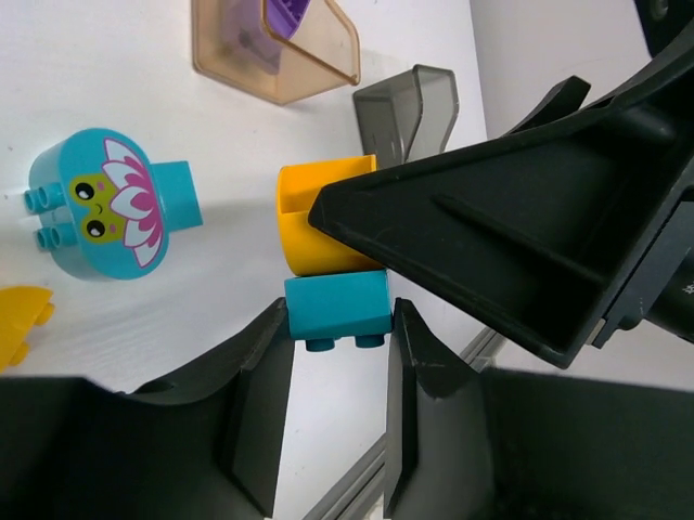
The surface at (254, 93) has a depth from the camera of 11 in.
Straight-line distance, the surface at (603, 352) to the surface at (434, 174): 28 in.
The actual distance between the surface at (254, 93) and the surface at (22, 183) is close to 6 in.
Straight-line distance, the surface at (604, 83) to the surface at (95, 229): 27 in.
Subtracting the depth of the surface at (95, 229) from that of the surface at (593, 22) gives 17 in.
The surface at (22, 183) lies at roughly 7 in from the camera.
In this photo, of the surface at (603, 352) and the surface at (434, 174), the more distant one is the surface at (603, 352).
